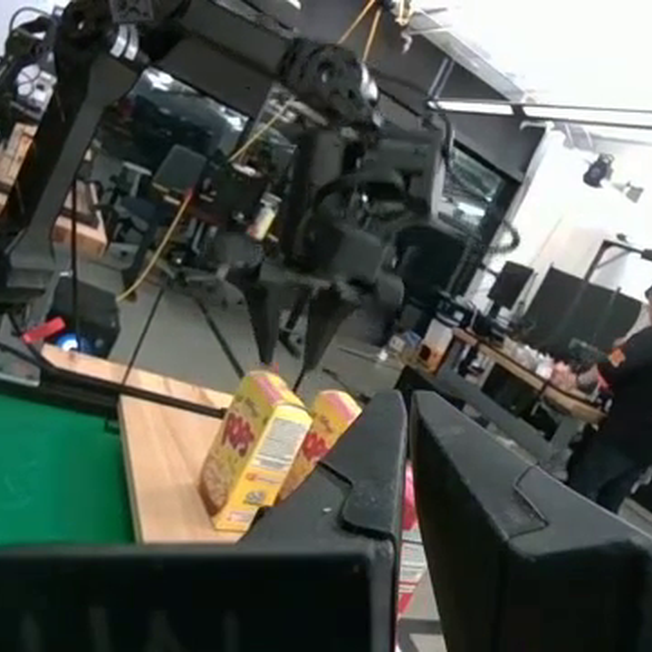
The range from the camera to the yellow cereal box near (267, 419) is 49cm.
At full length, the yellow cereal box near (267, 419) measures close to 14cm.
